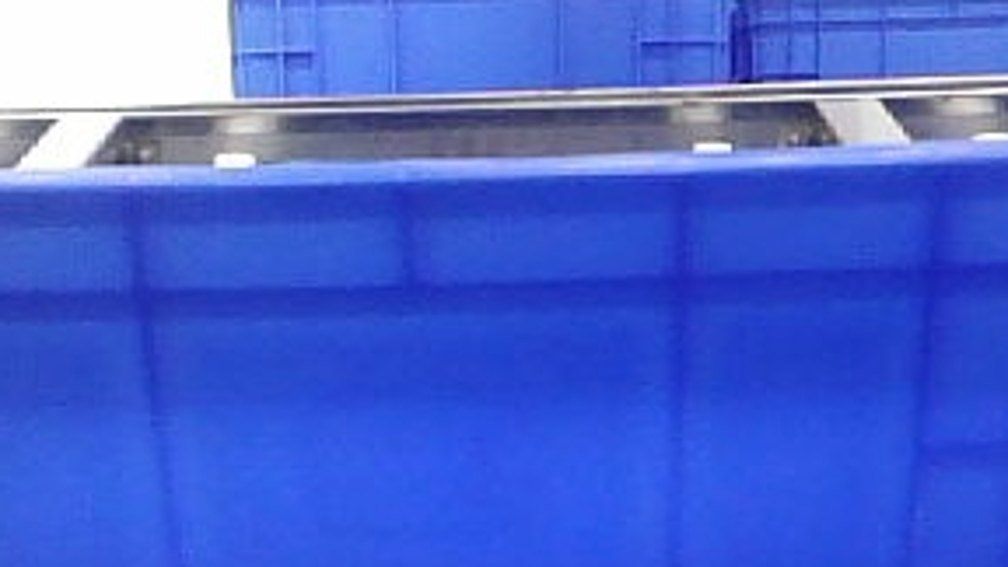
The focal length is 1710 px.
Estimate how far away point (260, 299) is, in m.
0.432
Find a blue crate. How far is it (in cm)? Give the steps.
Pixel: (523, 19)
Opposite edges: (234, 26), (731, 11)
Span in the image = sqrt((731 - 234)^2 + (26 - 11)^2) = 497 px
True span ≈ 37.8 cm
Depth = focal length * true span / span in the image = 1710 * 37.8 / 497 = 130.1 cm
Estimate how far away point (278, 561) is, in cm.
46.3
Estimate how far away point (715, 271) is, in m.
0.427
